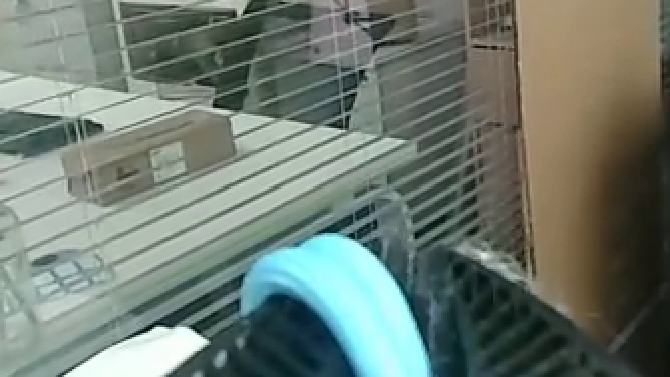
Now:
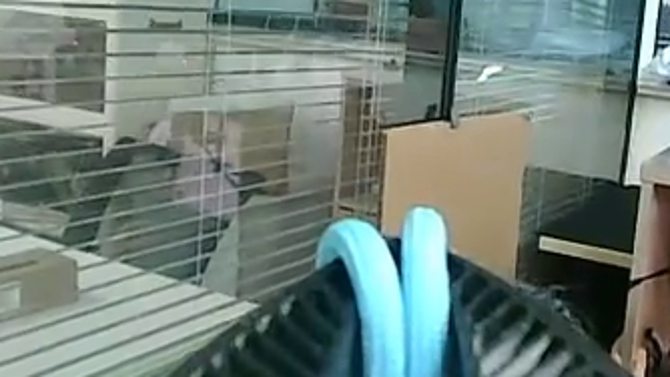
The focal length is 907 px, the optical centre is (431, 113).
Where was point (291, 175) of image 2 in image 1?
[421, 24]
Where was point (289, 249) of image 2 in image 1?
[428, 96]
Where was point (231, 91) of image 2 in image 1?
out of view
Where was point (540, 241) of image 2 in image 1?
out of view
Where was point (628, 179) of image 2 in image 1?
out of view
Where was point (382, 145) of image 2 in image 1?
out of view
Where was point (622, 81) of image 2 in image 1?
out of view
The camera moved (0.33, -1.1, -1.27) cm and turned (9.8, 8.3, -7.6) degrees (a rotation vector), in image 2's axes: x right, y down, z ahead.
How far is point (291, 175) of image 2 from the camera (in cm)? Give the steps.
In image 1: (421, 24)
Lens distortion: small
With the camera's turn undone = (421, 24) rotated by (-9.8, -8.3, 7.6) degrees = (290, 170)
Disparity in y = 170 - 175 = -5 px, too small to triangulate
Depth by eye: about 113.3 cm
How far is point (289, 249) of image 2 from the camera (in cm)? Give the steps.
In image 1: (428, 96)
Lens distortion: small
With the camera's turn undone = (428, 96) rotated by (-9.8, -8.3, 7.6) degrees = (287, 244)
Disparity in y = 244 - 249 = -5 px, too small to triangulate
Depth by eye: about 115.2 cm
